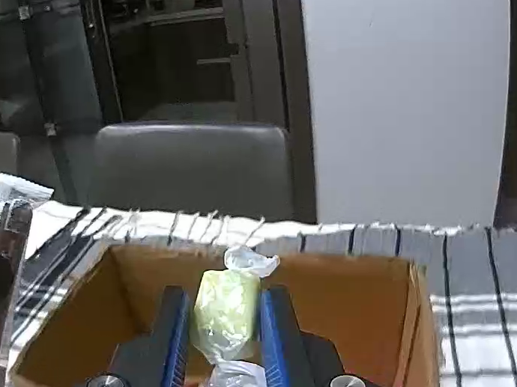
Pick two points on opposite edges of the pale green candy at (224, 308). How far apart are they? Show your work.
Physical size ≈ 2.5 cm
Endpoints: (219, 360), (229, 269)
Size in the image = √((229 − 219)² + (360 − 269)²) = 92 px
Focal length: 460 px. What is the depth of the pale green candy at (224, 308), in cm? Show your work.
Distance from the camera = focal length × physical size / size in the image = 460 × 2.5 / 92 = 12.5 cm
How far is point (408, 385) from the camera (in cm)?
26.5
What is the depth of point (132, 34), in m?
3.454
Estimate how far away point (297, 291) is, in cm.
31.6
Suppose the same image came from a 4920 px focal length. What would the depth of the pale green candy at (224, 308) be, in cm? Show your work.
Distance from the camera = focal length × physical size / size in the image = 4920 × 2.5 / 92 = 133.7 cm
